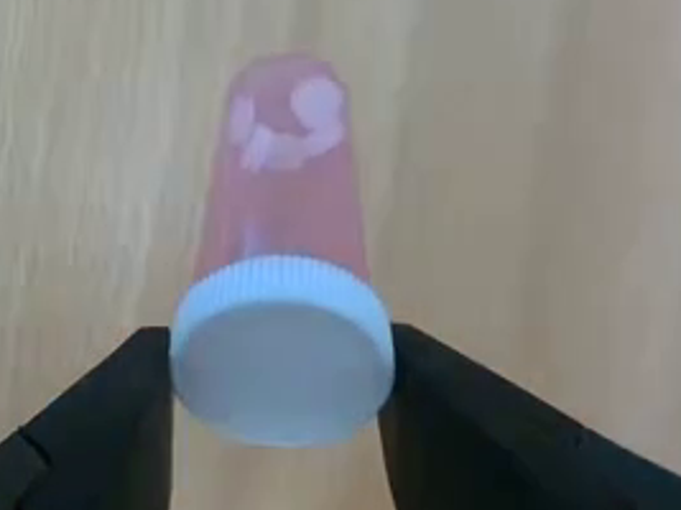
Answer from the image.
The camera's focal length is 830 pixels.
distance camera to the shelf at (598,138) (cm): 18.0
the spot at pixel (493,478) distance from viewpoint (cm): 7.6
d(the shelf at (598,138), the spot at pixel (493,478)) (cm): 11.9
camera distance the spot at pixel (396,442) minus the spot at pixel (674,503) (cm): 3.3
the spot at pixel (151,31) distance from viewpoint (cm): 16.9
the spot at pixel (473,44) z distance from camera (cm): 17.6
the spot at pixel (248,337) depth value (cm): 9.0
depth at the spot at pixel (121,62) (cm): 16.9
